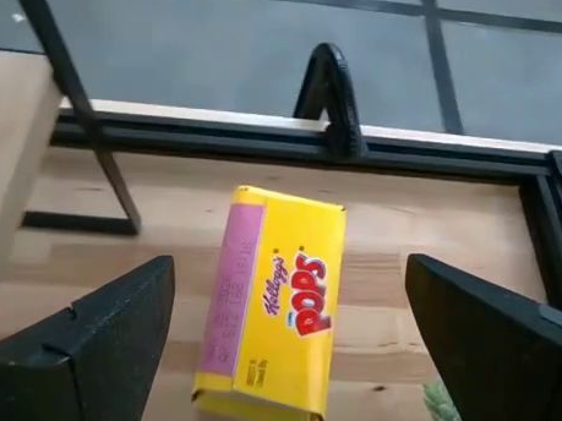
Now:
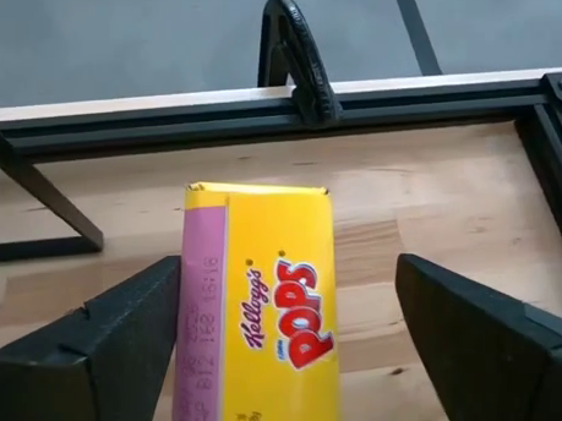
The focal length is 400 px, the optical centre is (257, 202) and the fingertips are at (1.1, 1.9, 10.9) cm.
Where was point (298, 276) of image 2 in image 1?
[311, 267]
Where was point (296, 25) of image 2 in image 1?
[340, 71]
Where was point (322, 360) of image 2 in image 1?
[320, 334]
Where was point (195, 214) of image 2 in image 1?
[238, 208]
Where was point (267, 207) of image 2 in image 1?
[296, 212]
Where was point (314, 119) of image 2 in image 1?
[340, 153]
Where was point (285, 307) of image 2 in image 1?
[298, 289]
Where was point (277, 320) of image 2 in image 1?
[290, 296]
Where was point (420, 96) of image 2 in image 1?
[437, 150]
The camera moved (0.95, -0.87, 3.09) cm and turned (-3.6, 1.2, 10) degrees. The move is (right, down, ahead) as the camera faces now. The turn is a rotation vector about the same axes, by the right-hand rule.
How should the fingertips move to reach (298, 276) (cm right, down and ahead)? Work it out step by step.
In image 1: (311, 267)
Lens distortion: small
With the camera's turn undone = (311, 267) rotated by (3.6, -1.2, -10) degrees = (310, 232)
Shift in y = 232 - 276 = -44 px
Pixels from centre = 232 - 202 = 30 px
Depth = (focal length * move down - pixels from centre * move ahead) / shift = (400 * (-0.87) - 30 * 3.09) / (-44) = (-348 - 92.7) / (-44) = -440.7 / (-44) = 10.0 cm
Right of the camera = (x - centre x) * depth / focal length = (298 - 257) * 10.0 / 400 = 1.0 cm
Down from the camera = (y - centre y) * depth / focal length = (276 - 202) * 10.0 / 400 = 1.9 cm
Offset = (right, down, depth) - fingertips = (1.0, 1.9, 10.0) - (1.1, 1.9, 10.9) = (-0.1, 0.0, -0.9) cm
If I closed now, would that point be between the fingertips? yes
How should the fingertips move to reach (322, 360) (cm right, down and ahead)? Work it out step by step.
In image 1: (320, 334)
Lens distortion: small
With the camera's turn undone = (320, 334) rotated by (3.6, -1.2, -10) degrees = (330, 295)
Shift in y = 295 - 360 = -65 px
Pixels from centre = 295 - 202 = 93 px
Depth = (focal length * move down - pixels from centre * move ahead) / shift = (400 * (-0.87) - 93 * 3.09) / (-65) = (-348 - 287.37) / (-65) = -635.37 / (-65) = 9.8 cm
Right of the camera = (x - centre x) * depth / focal length = (322 - 257) * 9.8 / 400 = 1.6 cm
Down from the camera = (y - centre y) * depth / focal length = (360 - 202) * 9.8 / 400 = 3.9 cm
Offset = (right, down, depth) - fingertips = (1.6, 3.9, 9.8) - (1.1, 1.9, 10.9) = (0.5, 2.0, -1.1) cm
If I closed now, would that point be between the fingertips? maybe
